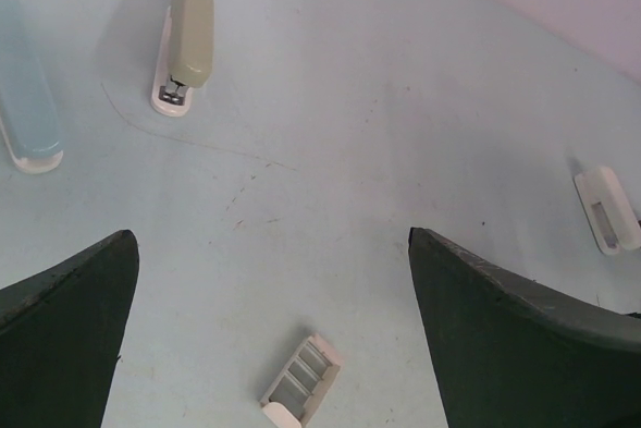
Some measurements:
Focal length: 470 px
[request] State the distance between the gripper fingertips and the box seen at (299,400). Round it.
[reply] 21 centimeters
